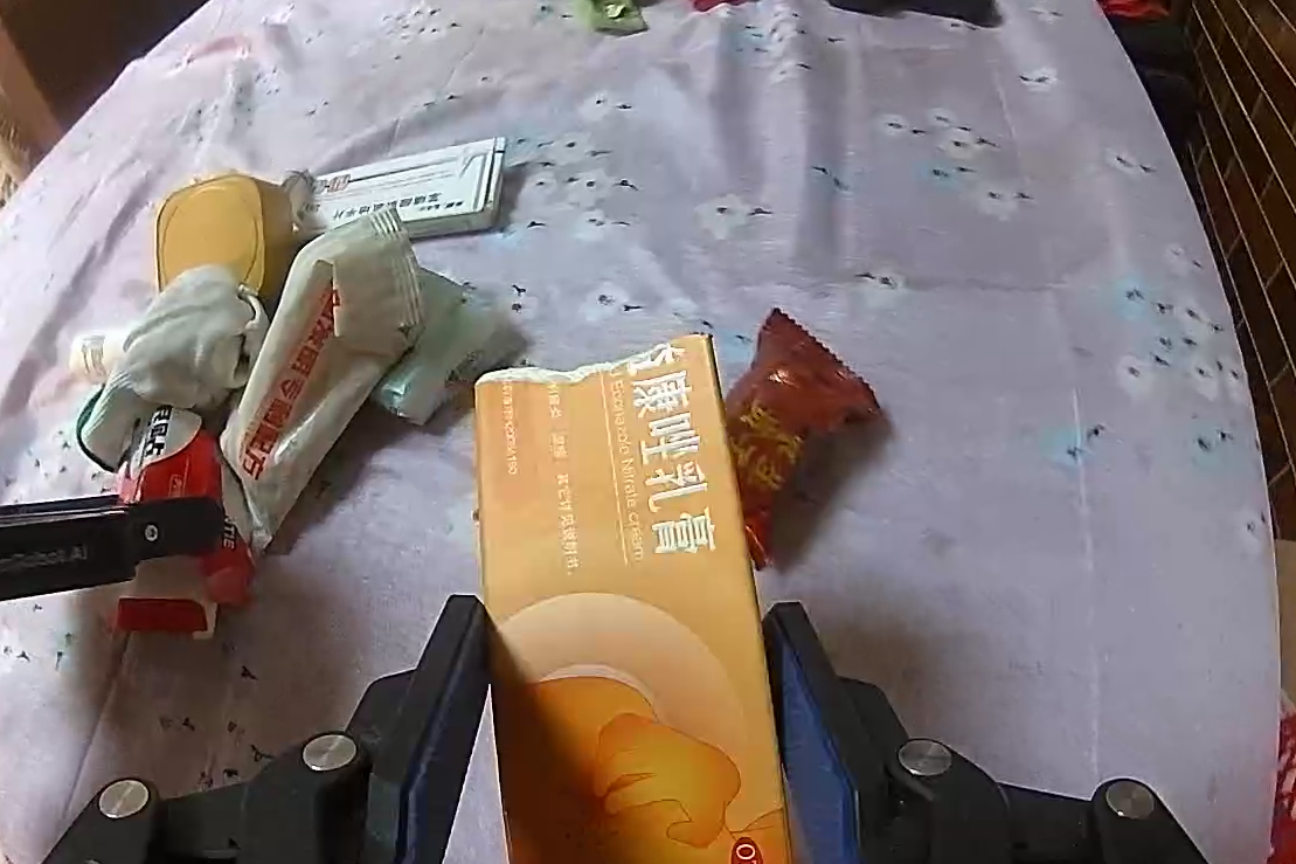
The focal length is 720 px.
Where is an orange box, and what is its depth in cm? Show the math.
Location: (630, 681)
Edge pixels: (492, 663), (760, 630)
Size in the image = sqrt((760 - 492)**2 + (663 - 630)**2) = 270 px
True size ~ 4.3 cm
Distance from the camera = focal length * true size / size in the image = 720 * 4.3 / 270 = 11.5 cm
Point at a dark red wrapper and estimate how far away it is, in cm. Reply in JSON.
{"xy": [792, 395], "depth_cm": 21.3}
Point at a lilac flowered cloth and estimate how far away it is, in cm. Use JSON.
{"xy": [1039, 559], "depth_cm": 19.6}
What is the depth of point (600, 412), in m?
0.122
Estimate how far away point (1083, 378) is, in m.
0.226
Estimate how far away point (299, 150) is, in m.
0.383
